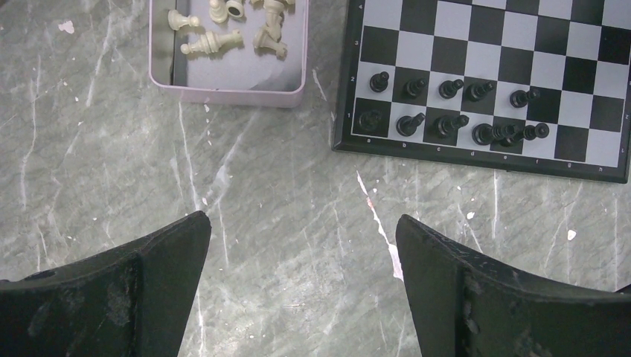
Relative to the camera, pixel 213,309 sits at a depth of 288 millimetres.
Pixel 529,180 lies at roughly 309 millimetres from the camera.
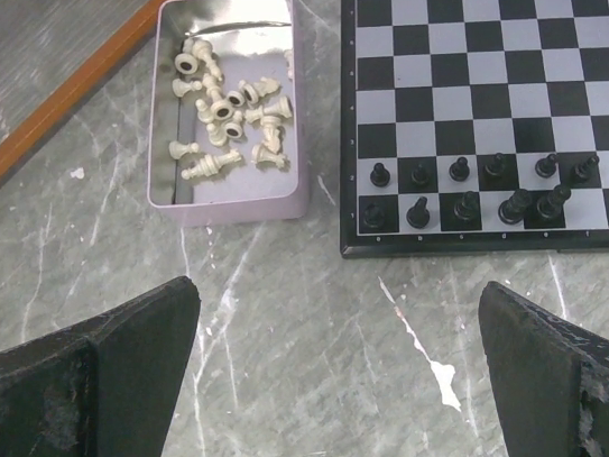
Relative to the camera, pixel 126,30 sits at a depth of 458 millimetres.
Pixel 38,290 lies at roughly 424 millimetres from the camera.
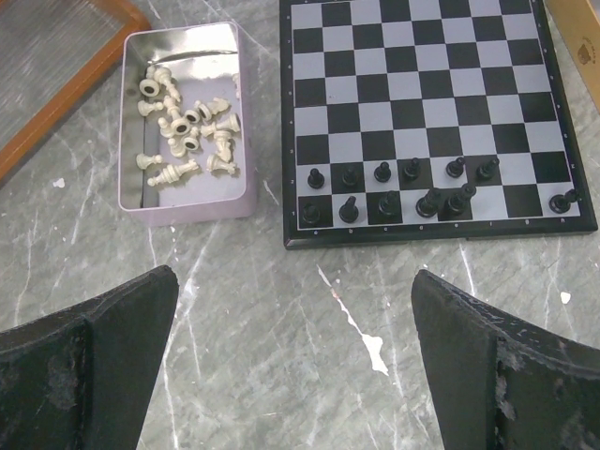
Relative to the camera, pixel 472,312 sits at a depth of 99 millimetres.
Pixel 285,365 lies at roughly 356 millimetres from the camera.
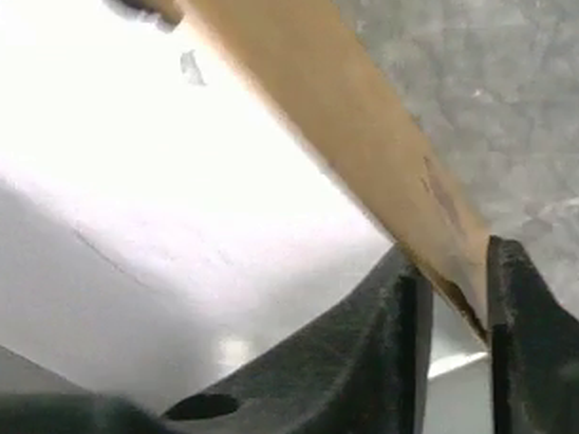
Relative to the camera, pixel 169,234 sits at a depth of 199 millimetres.
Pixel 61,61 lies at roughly 161 millimetres from the camera.
